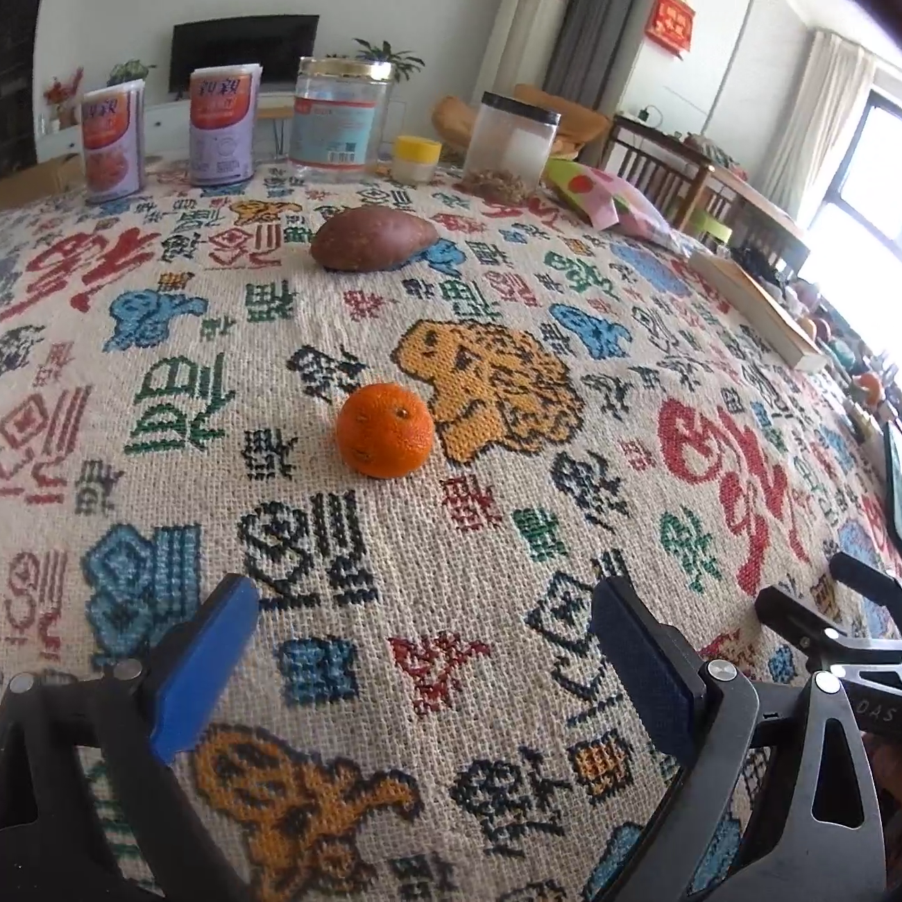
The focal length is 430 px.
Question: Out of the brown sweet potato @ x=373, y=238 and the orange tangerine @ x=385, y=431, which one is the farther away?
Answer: brown sweet potato

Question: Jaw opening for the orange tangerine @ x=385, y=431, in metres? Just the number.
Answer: 0.03

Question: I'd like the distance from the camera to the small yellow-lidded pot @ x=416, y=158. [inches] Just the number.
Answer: 13

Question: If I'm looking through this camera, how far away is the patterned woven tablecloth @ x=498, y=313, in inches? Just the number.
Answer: 9

